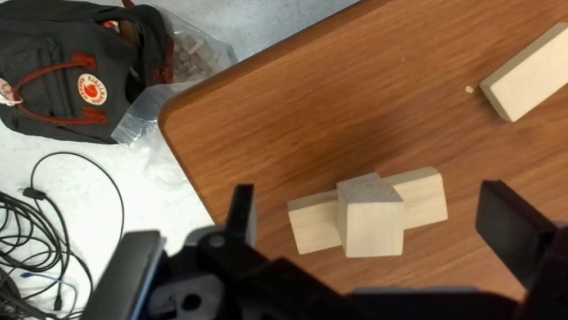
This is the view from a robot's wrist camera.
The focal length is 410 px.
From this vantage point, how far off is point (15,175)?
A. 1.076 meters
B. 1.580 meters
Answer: A
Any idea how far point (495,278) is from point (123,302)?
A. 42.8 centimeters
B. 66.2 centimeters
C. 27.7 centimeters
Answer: C
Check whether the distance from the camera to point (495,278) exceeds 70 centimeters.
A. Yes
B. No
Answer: B
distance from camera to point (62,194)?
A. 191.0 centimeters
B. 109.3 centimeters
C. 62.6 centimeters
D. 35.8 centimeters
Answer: B
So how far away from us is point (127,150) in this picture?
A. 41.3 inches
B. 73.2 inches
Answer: A
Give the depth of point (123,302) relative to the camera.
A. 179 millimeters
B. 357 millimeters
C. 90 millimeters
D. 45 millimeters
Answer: C
